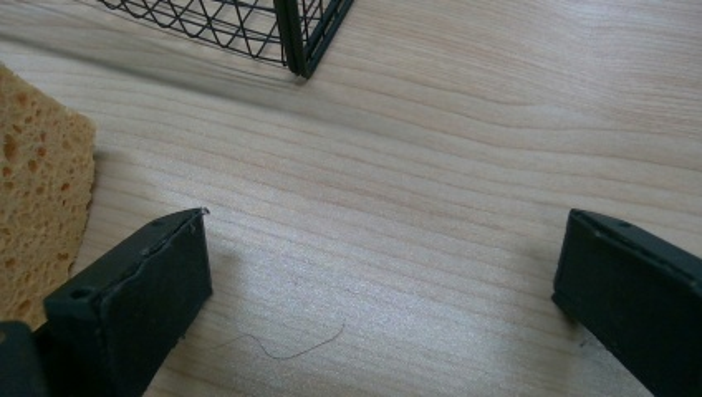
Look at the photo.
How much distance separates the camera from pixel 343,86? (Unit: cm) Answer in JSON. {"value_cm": 12.7}
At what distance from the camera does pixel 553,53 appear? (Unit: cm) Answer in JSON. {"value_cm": 13.4}
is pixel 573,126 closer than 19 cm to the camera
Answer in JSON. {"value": true}
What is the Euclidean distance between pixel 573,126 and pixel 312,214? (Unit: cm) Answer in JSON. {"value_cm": 9.1}
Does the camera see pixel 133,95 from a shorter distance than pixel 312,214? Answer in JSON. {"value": false}
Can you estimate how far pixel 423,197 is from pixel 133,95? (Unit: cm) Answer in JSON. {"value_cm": 10.6}
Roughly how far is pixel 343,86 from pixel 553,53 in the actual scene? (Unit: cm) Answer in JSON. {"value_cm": 8.0}
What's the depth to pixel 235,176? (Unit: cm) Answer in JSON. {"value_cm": 11.0}
